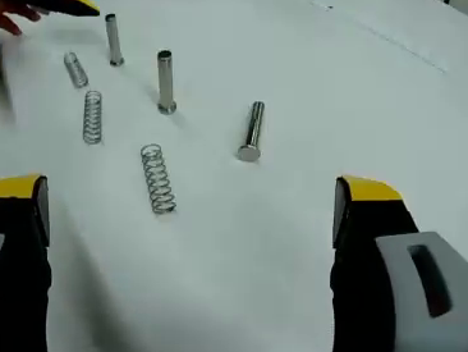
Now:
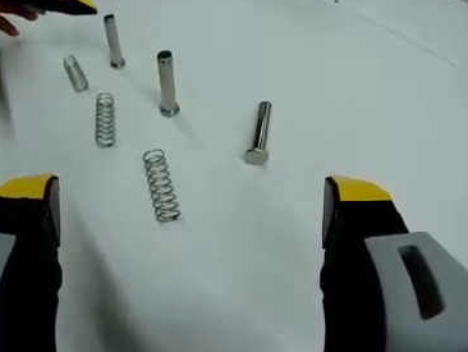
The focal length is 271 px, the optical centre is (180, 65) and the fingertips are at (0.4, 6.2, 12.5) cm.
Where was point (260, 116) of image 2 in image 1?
[253, 115]
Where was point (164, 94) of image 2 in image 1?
[162, 92]
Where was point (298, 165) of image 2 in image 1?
[290, 165]
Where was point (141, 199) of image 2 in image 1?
[137, 191]
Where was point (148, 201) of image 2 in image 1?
[145, 194]
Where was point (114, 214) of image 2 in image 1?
[110, 208]
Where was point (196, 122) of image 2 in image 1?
[193, 119]
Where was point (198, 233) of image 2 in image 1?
[194, 228]
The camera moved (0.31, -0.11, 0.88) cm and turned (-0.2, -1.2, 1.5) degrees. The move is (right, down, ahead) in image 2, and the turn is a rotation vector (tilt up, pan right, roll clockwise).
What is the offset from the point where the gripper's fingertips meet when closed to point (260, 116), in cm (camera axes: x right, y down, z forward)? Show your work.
Match in image 1: (253, 115)
Lens distortion: small
With the camera's turn undone = (253, 115) rotated by (0.2, 1.2, -1.5) degrees = (260, 112)
Parallax in y = 112 − 116 = -4 px, too small to triangulate
Depth by eye ≈ 21.5 cm
Right of the camera ≈ 6.6 cm
Down from the camera ≈ 4.2 cm
Offset = (right, down, depth) − fingertips = (6.6, 4.2, 21.5) − (0.4, 6.2, 12.5) = (6.2, -2.0, 9.0) cm
Between the fingers? no
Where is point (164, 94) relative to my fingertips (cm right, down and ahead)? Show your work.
Match in image 1: (162, 92)
Lens distortion: small
With the camera's turn undone = (162, 92) rotated by (0.2, 1.2, -1.5) degrees = (168, 91)
Parallax in x = 168 − 164 = 4 px, too small to triangulate
Depth by eye ≈ 22.1 cm
Right of the camera = (x − centre x) × depth ÷ focal length = (164 − 180) × 22.1 ÷ 271 = -1.3 cm
Down from the camera = (y − centre y) × depth ÷ focal length = (94 − 65) × 22.1 ÷ 271 = 2.4 cm
Offset = (right, down, depth) − fingertips = (-1.3, 2.4, 22.1) − (0.4, 6.2, 12.5) = (-1.7, -3.8, 9.6) cm
Between the fingers? no
